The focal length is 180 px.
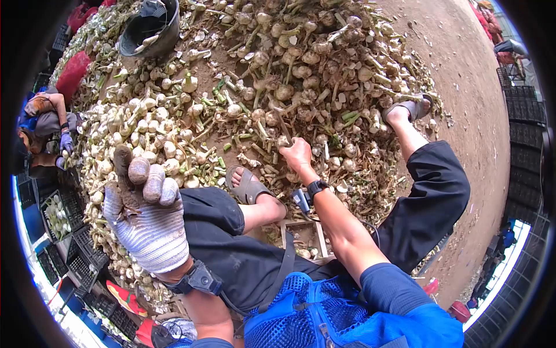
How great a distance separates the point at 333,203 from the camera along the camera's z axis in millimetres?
396

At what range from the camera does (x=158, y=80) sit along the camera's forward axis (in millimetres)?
517

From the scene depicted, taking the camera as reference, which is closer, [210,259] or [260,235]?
[210,259]

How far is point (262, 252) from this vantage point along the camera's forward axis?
1.116 feet

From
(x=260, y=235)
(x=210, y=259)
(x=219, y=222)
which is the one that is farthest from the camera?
(x=260, y=235)

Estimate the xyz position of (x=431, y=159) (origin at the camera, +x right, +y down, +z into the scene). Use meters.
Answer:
(0.370, -0.037, 0.334)

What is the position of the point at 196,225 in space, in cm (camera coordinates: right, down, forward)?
(-13.8, 8.1, 24.4)

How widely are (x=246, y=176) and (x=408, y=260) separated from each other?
55.4 centimetres

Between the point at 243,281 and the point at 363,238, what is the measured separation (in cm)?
24.5

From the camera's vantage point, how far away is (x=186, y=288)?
18.1 centimetres

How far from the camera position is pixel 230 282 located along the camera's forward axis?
26.4 cm

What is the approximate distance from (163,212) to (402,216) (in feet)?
1.420

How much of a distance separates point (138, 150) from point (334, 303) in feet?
2.315

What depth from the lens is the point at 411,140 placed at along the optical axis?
17.12 inches

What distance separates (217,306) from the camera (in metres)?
0.243

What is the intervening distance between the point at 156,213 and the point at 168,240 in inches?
1.35

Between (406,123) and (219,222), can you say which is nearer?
(219,222)

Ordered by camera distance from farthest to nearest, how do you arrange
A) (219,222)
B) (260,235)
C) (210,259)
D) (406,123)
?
(260,235) > (406,123) > (219,222) > (210,259)

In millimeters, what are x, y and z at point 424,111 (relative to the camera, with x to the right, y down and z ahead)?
(591, -264, 543)

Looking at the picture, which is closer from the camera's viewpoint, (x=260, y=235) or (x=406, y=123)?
(x=406, y=123)

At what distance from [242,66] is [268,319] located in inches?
30.01

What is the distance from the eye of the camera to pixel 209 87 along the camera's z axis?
0.588 metres

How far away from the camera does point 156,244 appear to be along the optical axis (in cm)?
14.6
